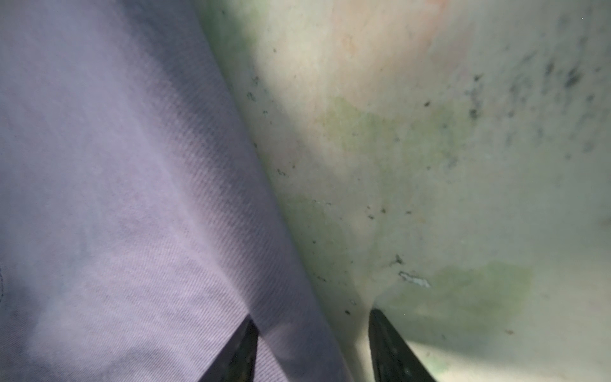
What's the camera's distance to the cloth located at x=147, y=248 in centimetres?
9.6
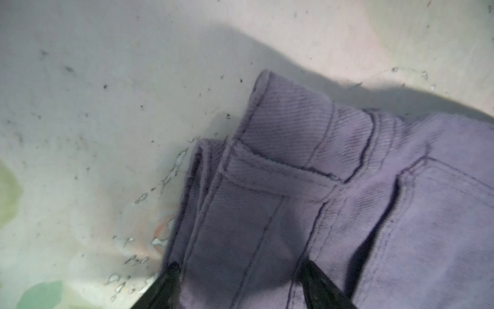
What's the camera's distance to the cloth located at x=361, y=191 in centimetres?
8.9
